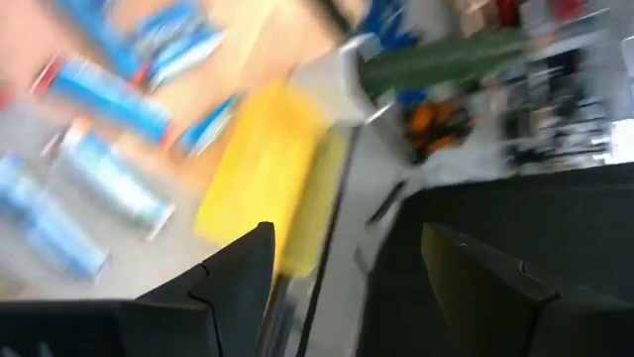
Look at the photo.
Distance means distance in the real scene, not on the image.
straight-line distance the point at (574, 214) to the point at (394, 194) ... 1.19 meters
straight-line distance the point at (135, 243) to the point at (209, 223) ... 0.10 meters
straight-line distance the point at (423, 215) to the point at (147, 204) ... 2.47 meters
